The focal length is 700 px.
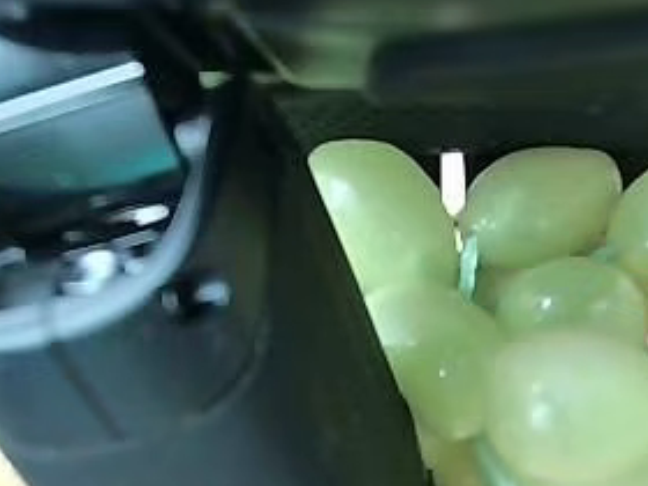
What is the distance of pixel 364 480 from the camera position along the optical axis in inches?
2.70

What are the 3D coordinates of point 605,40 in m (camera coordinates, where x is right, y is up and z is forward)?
(0.022, 0.016, 0.056)

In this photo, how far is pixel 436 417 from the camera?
3.26 inches

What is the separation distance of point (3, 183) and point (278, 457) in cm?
3.1

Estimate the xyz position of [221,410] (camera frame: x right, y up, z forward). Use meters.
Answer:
(-0.008, -0.014, 0.056)

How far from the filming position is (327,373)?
63 mm

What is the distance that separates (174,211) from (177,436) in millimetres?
18

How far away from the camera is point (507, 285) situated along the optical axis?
0.092 meters

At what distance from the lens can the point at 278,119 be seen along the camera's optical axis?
0.215 feet

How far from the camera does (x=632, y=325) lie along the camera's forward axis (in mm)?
84

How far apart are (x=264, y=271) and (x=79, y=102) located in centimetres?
1.8

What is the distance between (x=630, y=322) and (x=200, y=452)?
0.057 meters

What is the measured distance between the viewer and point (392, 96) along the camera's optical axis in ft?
0.217

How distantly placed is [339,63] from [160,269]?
23 millimetres

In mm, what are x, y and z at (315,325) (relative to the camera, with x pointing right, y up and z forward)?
(-1, -7, 63)

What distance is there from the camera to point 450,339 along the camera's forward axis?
0.275 ft

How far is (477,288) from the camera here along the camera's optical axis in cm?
9.5

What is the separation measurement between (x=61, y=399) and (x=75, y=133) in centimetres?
2.0
